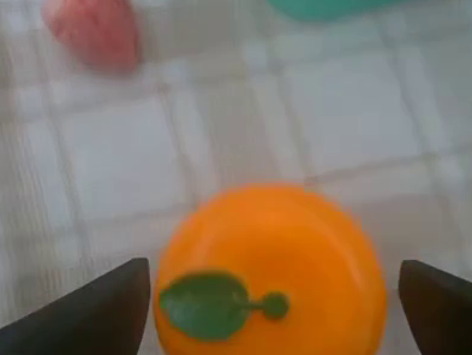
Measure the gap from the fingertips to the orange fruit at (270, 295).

4 centimetres

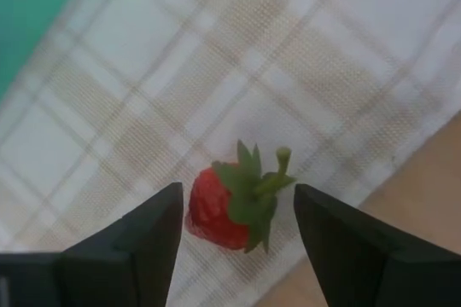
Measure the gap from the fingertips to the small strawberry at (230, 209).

1 centimetre

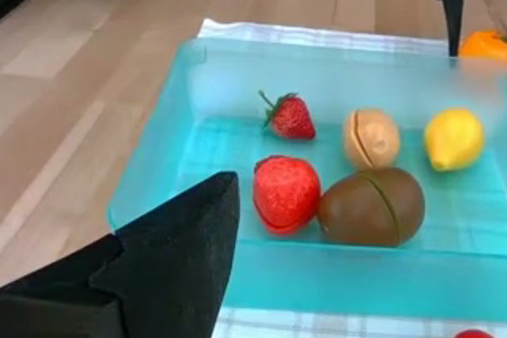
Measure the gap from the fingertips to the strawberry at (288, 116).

28 centimetres

